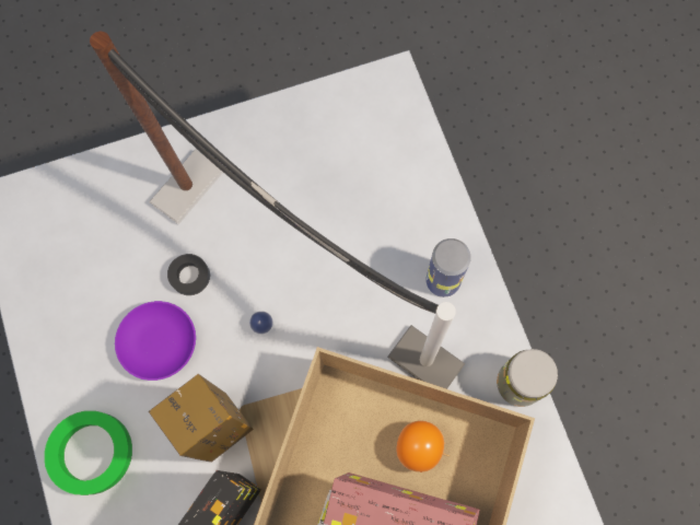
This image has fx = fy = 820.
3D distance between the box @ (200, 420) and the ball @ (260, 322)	23.1 centimeters.
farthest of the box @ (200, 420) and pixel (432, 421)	Pixel (432, 421).
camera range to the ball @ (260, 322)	118.5 centimeters.
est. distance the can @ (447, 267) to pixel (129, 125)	115.3 centimeters.
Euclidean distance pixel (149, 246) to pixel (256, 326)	21.7 centimeters.
